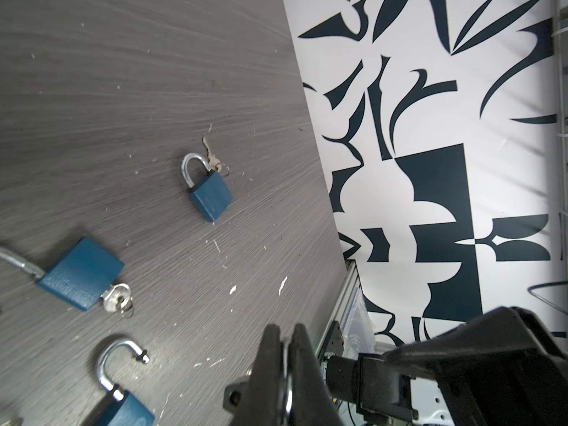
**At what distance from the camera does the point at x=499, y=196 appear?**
19.7 in

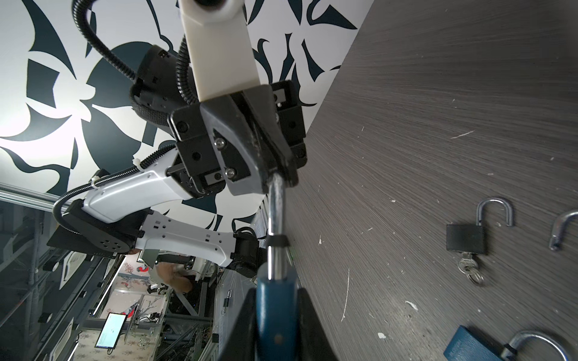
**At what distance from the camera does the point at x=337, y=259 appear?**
15.1 in

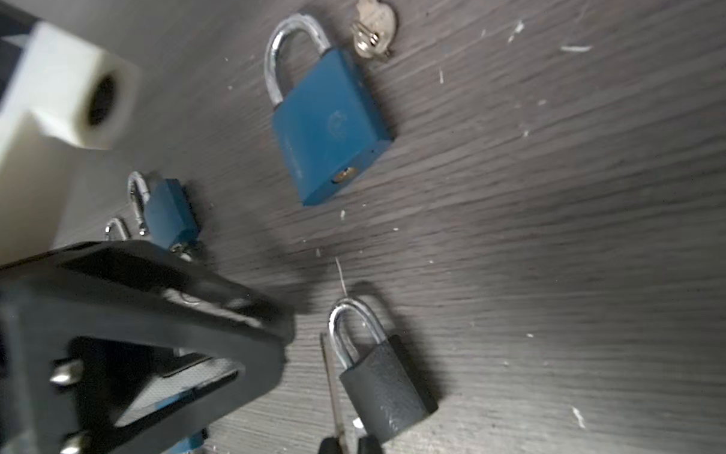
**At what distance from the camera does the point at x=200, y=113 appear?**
8.9 in

